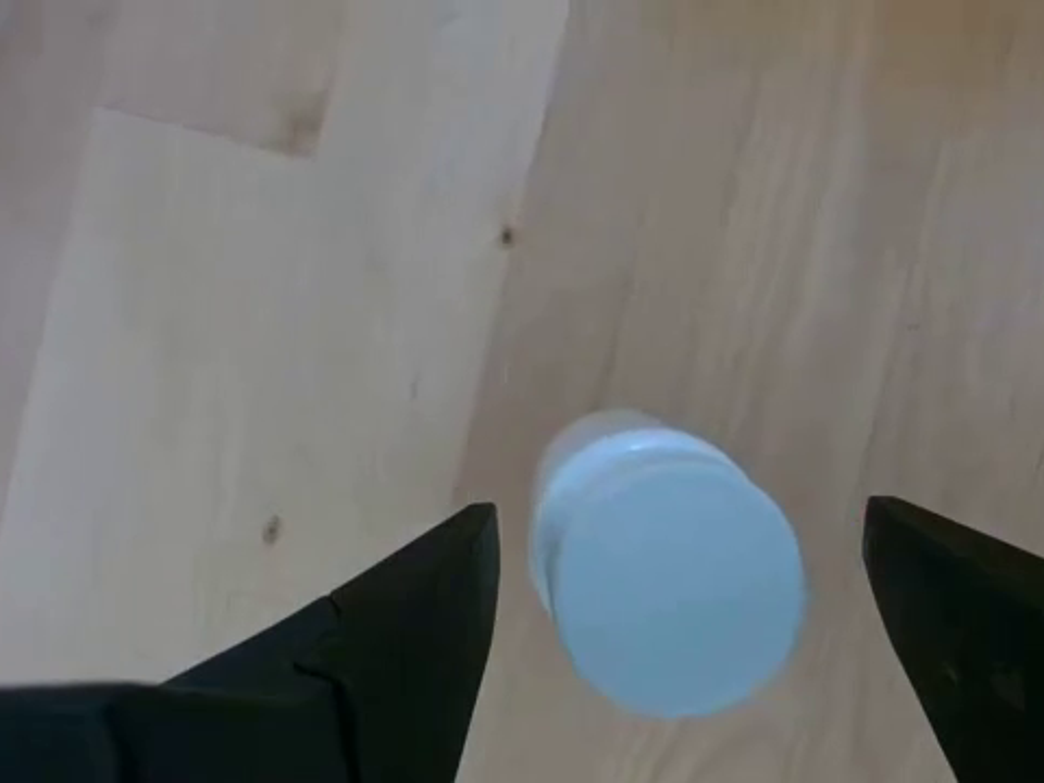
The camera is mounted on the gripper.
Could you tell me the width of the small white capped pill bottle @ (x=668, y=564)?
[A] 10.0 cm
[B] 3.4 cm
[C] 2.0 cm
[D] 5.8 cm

B

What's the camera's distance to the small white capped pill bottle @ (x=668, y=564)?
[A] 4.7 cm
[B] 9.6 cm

B

